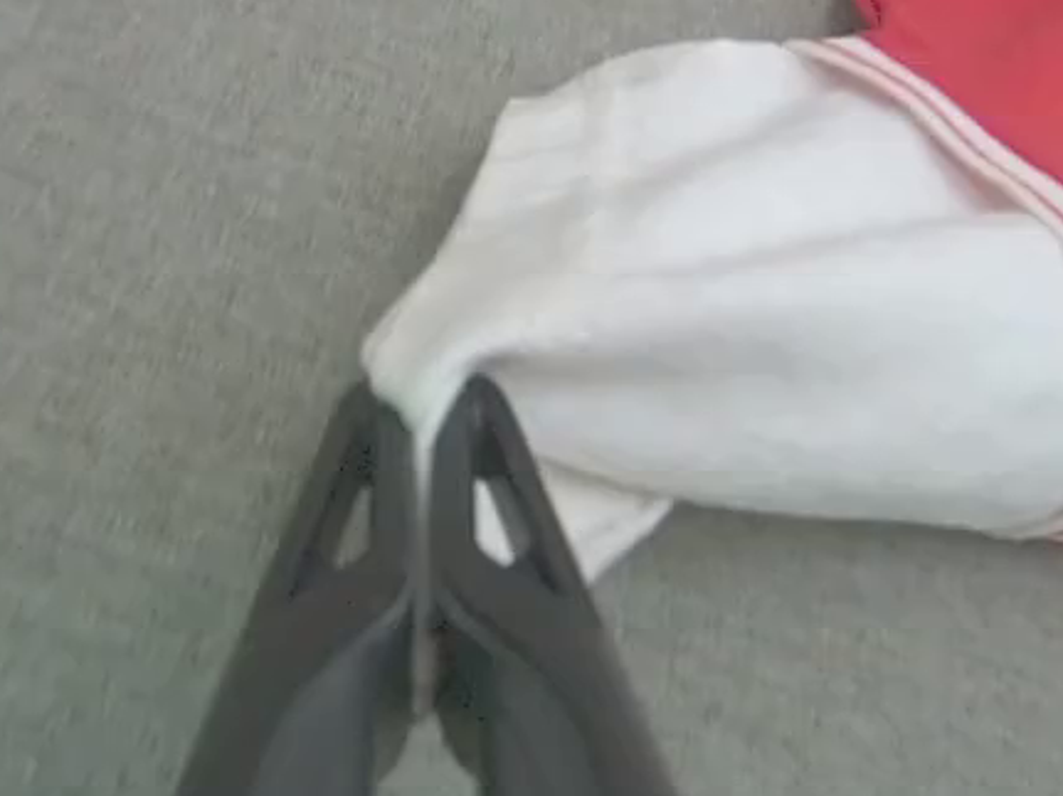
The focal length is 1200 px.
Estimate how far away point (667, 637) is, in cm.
14.9
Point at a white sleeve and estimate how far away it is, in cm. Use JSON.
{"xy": [788, 331], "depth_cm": 13.9}
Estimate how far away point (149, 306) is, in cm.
15.3
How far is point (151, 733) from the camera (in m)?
0.126
